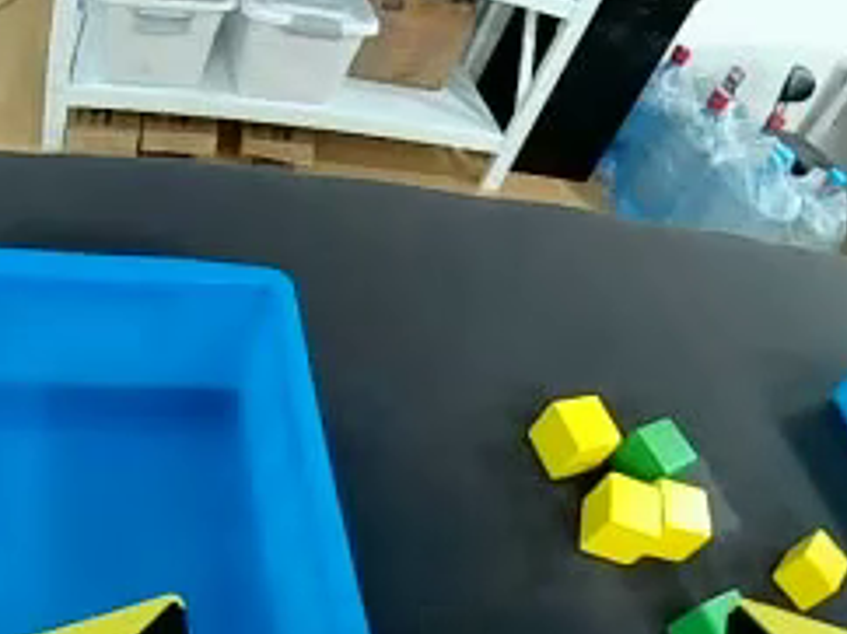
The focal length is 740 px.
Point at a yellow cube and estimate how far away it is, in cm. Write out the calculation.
Location: (572, 432)
Edges: (536, 452), (612, 415)
Size in pixels = √((612 - 536)² + (452 - 415)²) = 85 px
True size ≈ 4.4 cm
Distance from the camera = focal length × true size / size in pixels = 740 × 4.4 / 85 = 38.3 cm
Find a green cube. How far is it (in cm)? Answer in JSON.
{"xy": [656, 450], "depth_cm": 37.8}
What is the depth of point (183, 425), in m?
0.30
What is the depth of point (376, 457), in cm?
34.0
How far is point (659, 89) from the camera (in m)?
1.92
